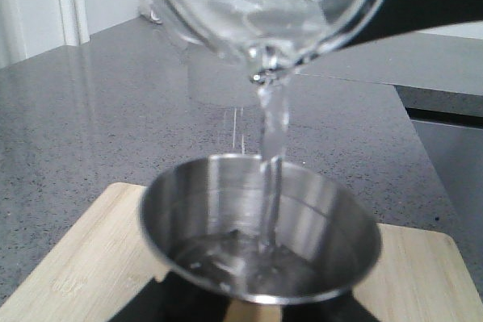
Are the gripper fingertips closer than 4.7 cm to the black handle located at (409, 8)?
no
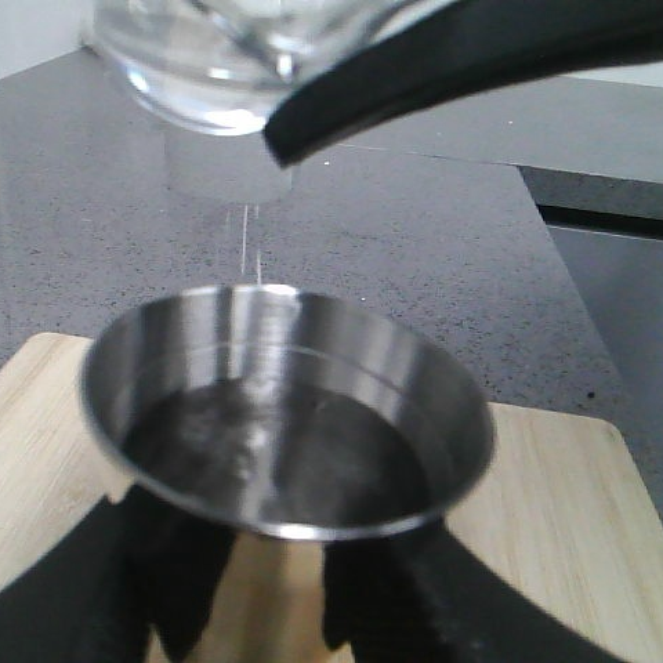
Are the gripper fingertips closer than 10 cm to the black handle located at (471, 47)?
yes
